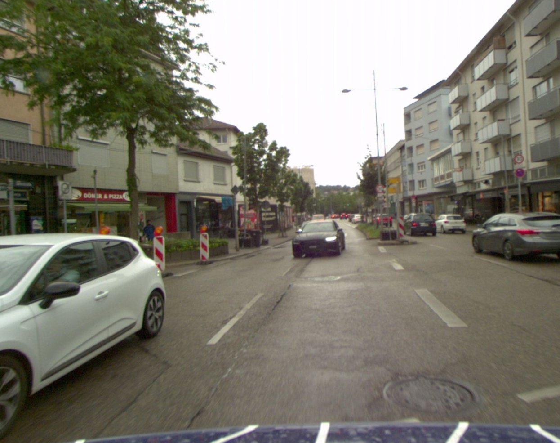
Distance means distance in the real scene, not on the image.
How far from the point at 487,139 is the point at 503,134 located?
2.27 meters

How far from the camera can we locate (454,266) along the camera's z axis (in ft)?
39.6

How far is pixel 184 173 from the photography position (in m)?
31.4

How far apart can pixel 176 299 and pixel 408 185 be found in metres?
62.6

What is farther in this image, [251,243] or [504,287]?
[251,243]

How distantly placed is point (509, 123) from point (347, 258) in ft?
71.8

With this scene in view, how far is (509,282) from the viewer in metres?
9.00

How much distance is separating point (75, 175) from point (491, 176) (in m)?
31.7

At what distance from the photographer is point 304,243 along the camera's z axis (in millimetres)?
16340

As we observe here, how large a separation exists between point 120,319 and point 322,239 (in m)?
11.8

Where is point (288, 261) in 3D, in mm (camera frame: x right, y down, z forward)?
(474, 1579, 16161)

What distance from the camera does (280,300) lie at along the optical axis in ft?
27.3

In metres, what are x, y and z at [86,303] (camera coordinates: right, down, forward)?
(-1.89, 0.82, 4.35)

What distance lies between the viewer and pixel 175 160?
30133 mm

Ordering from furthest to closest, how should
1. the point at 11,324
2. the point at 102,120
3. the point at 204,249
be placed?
the point at 204,249, the point at 102,120, the point at 11,324

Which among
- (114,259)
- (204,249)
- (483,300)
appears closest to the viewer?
(114,259)

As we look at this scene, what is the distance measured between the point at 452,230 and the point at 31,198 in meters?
25.1

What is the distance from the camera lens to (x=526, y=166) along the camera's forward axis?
2375cm

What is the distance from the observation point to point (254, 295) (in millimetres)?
9031

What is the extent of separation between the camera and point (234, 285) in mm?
10597

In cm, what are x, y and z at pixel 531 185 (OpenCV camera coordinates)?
(1558, -223, 2356)

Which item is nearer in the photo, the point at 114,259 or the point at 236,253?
the point at 114,259

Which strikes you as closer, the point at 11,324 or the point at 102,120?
the point at 11,324
